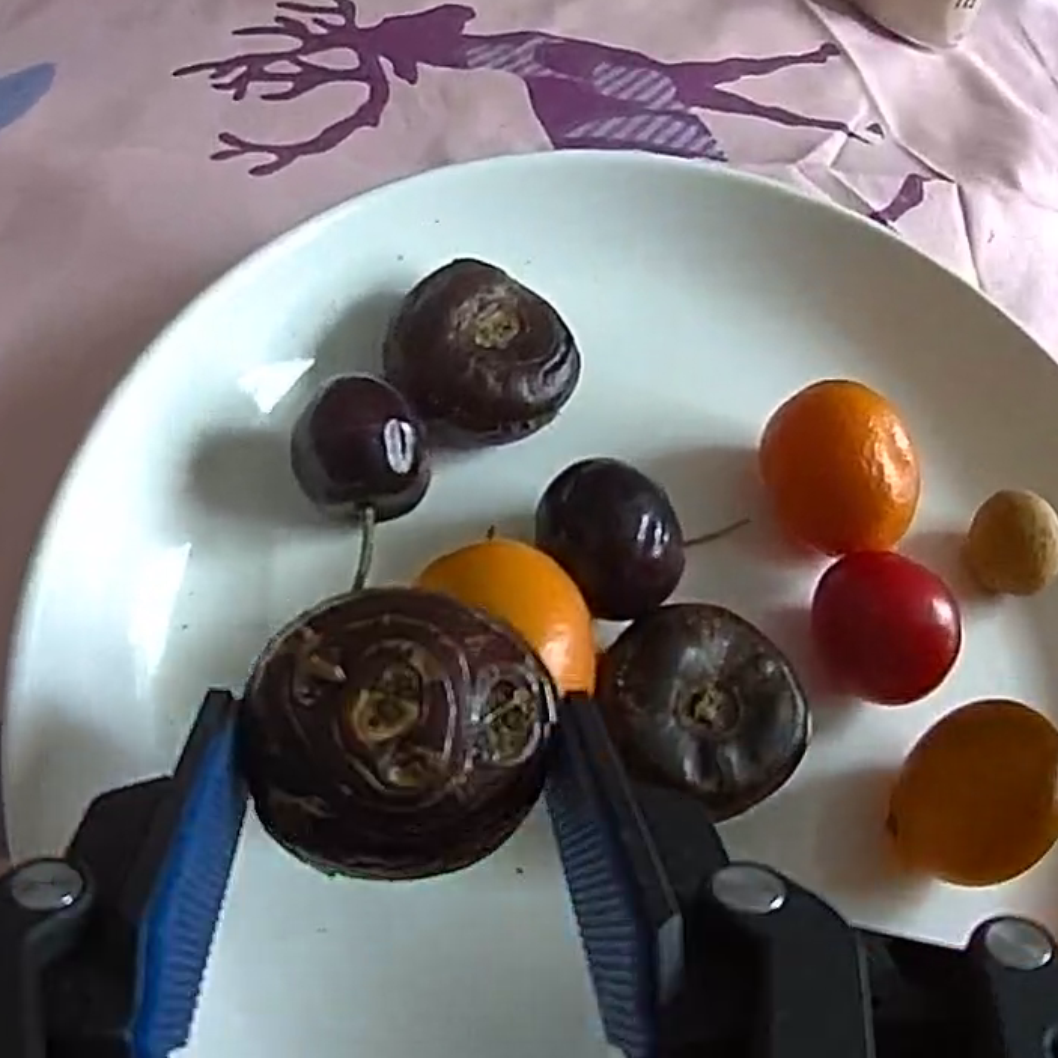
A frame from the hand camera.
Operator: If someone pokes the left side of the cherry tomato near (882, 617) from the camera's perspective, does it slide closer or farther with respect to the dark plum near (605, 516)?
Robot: Farther.
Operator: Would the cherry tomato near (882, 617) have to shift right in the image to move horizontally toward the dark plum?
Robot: No.
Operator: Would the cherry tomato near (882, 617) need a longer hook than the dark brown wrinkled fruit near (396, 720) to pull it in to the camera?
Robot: Yes.
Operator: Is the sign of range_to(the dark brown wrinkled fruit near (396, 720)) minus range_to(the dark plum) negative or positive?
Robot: Negative.
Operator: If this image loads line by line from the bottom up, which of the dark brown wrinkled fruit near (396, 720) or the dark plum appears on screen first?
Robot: The dark brown wrinkled fruit.
